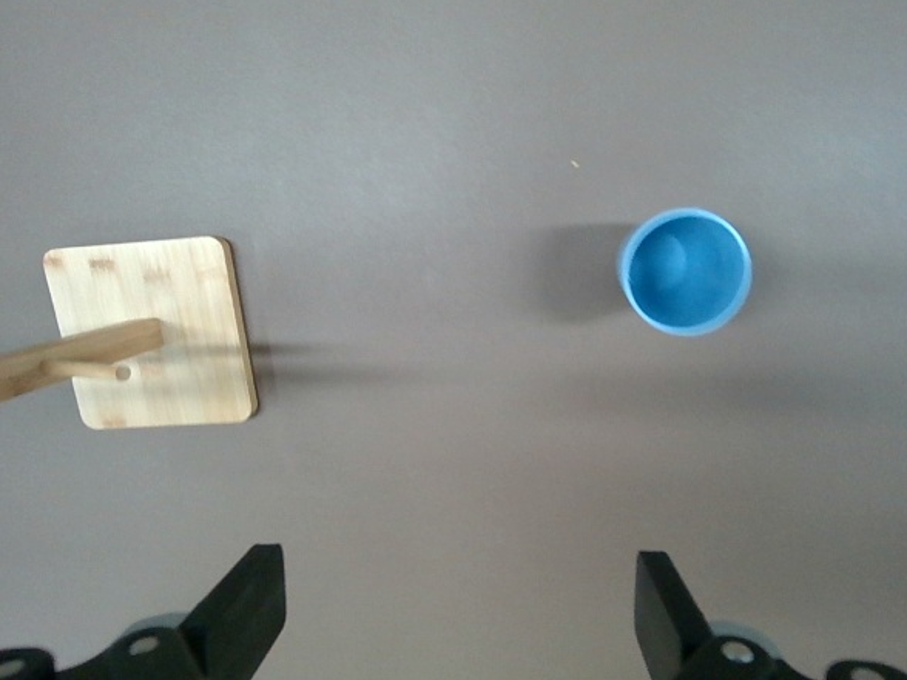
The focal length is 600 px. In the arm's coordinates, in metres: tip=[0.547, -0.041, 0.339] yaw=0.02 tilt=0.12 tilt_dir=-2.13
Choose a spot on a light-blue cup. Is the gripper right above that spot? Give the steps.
Light-blue cup: pixel (684, 262)
Going straight down, the gripper lands at: (513, 354)
Offset right in the picture ≈ 0.136 m
Offset up in the picture ≈ 0.073 m
Picture right, in the arm's axes = (cos(yaw), sin(yaw)) = (cos(0.02), sin(0.02)) = (1.000, 0.020)
Picture up, in the arm's axes = (-sin(yaw), cos(yaw)) = (-0.020, 1.000)
Move = offset right × picture right + offset up × picture up = 0.136 × (1.000, 0.020) + 0.073 × (-0.020, 1.000) = (0.135, 0.076) m
Goal = tip + move = (0.547, -0.041) + (0.135, 0.076) = (0.682, 0.035) m
Length of the move = √(0.135² + 0.076²) = 0.155 m
Lined up (within 0.02 m)? 0.155 ≥ 0.02, so no
